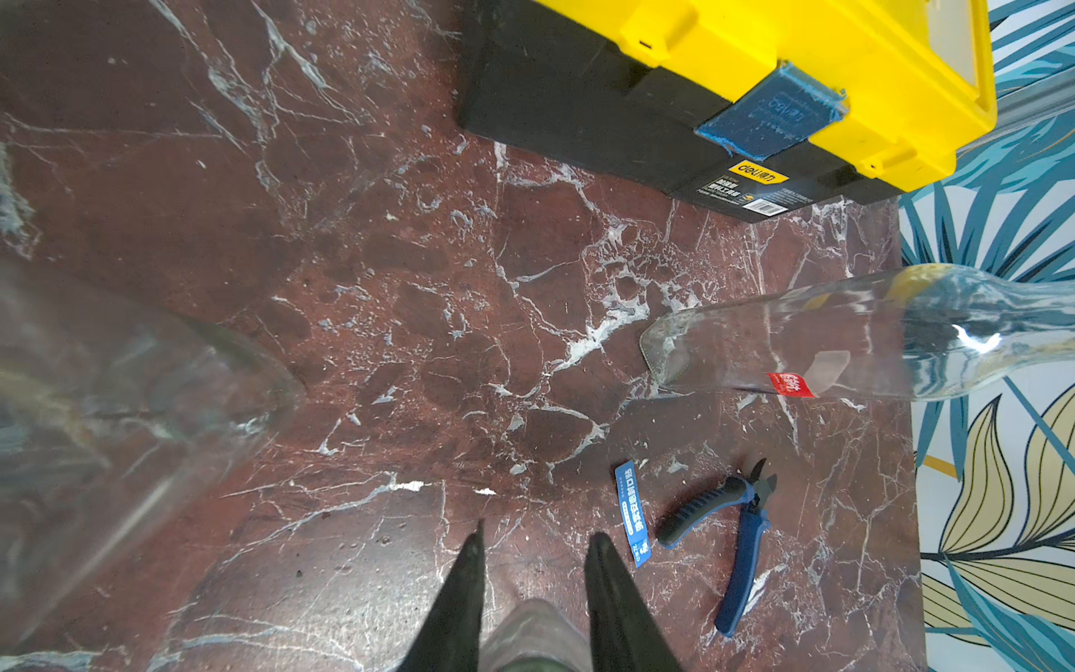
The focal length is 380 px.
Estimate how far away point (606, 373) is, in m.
0.320
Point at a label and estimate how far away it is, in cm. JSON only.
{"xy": [636, 528], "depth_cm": 31.9}
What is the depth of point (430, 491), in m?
0.252
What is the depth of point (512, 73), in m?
0.211
